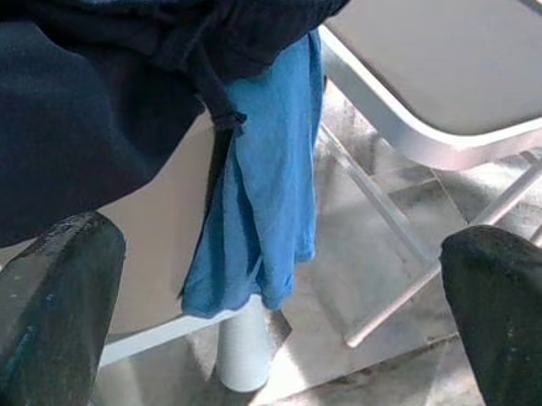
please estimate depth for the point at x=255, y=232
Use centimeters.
35.7 centimeters
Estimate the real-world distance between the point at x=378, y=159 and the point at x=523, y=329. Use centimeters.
100.5 centimeters
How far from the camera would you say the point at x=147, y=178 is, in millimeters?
241 millimeters
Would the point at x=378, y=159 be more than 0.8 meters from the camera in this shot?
Yes
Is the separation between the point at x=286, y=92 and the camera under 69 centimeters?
Yes
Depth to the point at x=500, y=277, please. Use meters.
0.082 meters
